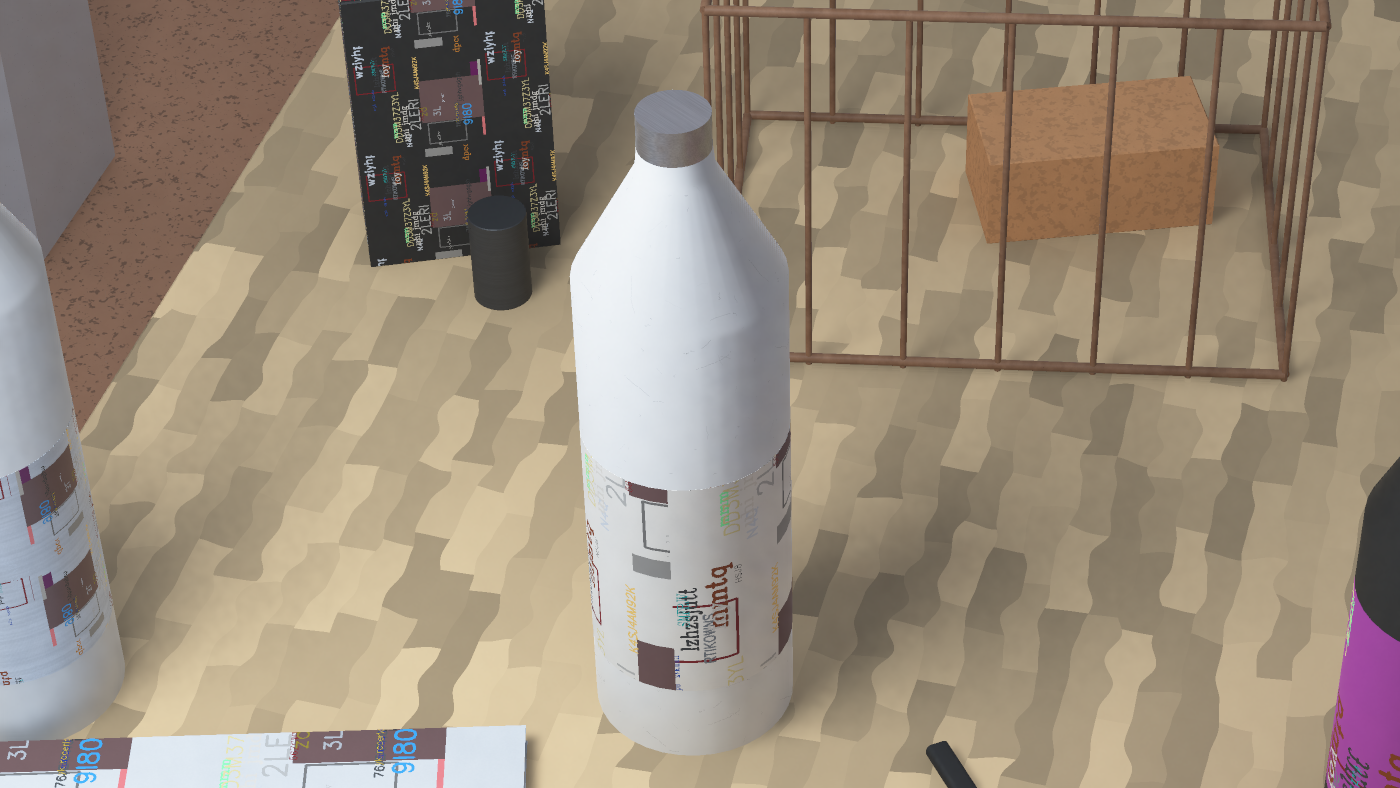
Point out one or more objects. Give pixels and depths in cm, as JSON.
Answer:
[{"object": "cylinder", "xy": [499, 252], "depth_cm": 159.8}]

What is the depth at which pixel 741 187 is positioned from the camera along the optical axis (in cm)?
169.2

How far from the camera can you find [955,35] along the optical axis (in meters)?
1.809

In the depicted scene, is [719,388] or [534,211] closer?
[719,388]

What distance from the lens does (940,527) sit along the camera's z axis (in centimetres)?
148.6

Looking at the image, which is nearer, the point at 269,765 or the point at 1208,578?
the point at 269,765

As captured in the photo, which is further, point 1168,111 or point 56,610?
point 1168,111

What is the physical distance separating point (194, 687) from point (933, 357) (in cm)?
40.8

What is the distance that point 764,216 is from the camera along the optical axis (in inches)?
66.11

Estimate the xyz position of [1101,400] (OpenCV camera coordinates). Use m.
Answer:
(0.199, 0.003, 1.555)

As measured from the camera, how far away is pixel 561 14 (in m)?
1.837

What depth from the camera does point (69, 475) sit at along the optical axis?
1.327 m

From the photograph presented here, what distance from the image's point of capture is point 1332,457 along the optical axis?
4.978 feet

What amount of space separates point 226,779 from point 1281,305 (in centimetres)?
59.4

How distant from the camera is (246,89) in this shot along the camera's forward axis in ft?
9.724

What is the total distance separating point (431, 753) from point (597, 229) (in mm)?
263

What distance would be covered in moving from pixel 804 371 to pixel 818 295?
6.2 centimetres

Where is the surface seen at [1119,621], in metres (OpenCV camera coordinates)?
(0.191, 0.104, 1.434)
